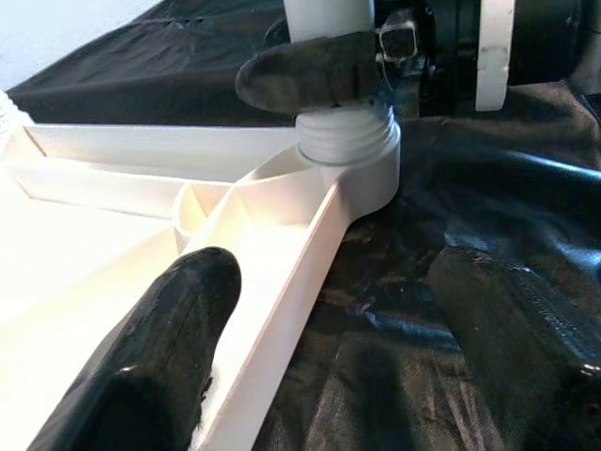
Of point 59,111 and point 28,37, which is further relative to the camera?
point 28,37

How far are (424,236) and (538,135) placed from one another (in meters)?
0.101

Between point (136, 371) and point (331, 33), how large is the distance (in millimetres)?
132

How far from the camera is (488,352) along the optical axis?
75mm

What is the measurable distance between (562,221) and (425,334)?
0.295 feet

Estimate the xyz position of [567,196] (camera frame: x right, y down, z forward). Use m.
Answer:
(0.129, -0.014, 0.186)

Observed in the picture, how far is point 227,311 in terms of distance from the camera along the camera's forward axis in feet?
0.313

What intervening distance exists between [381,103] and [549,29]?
0.066m

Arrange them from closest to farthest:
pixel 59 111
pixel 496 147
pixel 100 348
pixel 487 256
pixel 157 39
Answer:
pixel 100 348 → pixel 487 256 → pixel 496 147 → pixel 59 111 → pixel 157 39

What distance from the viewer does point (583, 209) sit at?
0.179m

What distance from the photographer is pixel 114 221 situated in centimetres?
23.2

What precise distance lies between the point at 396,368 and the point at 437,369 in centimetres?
1.4

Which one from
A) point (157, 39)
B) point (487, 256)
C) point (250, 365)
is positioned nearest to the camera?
point (487, 256)

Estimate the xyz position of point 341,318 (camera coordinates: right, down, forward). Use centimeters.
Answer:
(1.5, 4.0, 16.3)

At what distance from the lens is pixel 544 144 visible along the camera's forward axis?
21.4 centimetres

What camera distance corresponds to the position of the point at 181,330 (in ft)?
0.220

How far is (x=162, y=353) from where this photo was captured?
6.2cm

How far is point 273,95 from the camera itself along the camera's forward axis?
0.510 ft

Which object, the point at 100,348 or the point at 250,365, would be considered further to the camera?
the point at 250,365

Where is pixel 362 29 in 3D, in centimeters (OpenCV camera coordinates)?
(2.1, -7.2, 14.1)

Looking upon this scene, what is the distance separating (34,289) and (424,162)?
0.749ft

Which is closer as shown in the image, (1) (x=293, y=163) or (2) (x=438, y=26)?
(2) (x=438, y=26)

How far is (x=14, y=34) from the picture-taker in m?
0.547
